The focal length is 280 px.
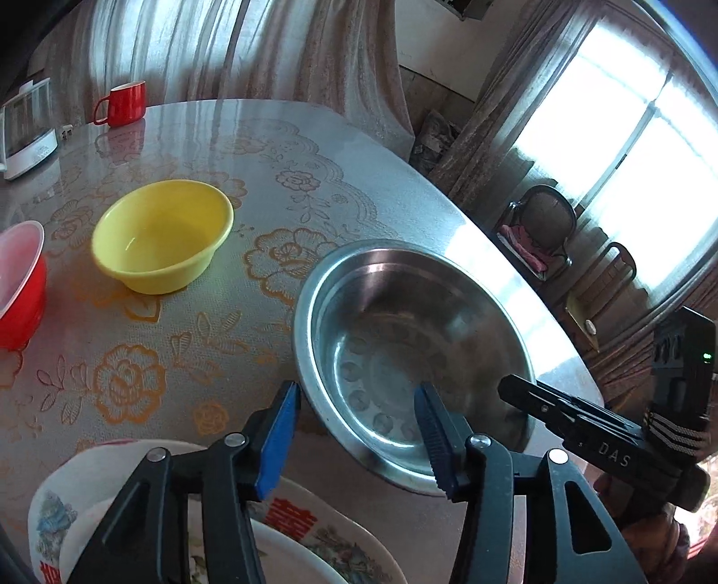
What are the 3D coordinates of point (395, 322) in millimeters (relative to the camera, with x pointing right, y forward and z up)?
(29, 212, -7)

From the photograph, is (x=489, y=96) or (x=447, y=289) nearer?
(x=447, y=289)

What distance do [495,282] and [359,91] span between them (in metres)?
1.603

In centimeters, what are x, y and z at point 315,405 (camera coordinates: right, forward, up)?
(-1.7, 10.8, -3.8)

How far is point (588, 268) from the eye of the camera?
54.69 inches

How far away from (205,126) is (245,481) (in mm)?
517

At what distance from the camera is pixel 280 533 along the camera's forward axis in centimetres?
8.3

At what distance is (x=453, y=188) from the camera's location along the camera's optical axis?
2084 millimetres

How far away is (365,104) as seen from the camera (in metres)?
1.349

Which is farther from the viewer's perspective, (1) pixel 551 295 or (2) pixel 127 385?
(1) pixel 551 295

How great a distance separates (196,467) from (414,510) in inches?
5.44

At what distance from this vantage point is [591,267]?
137.2cm

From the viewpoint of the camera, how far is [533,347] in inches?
11.36

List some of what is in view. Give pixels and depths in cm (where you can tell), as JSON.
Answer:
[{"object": "red mug", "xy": [123, 103]}, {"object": "round counter", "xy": [215, 341], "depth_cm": 16.3}, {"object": "large round stainless steel basin", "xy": [404, 355], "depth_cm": 20.3}, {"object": "yellow plastic bowl", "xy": [164, 233], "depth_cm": 18.7}, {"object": "white floral-printed china plates", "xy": [314, 534], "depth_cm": 8.9}]

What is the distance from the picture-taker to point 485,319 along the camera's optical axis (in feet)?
0.660

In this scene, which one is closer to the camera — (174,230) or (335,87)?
(174,230)

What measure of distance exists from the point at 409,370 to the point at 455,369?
1.50 inches

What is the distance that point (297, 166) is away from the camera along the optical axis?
1.098 ft
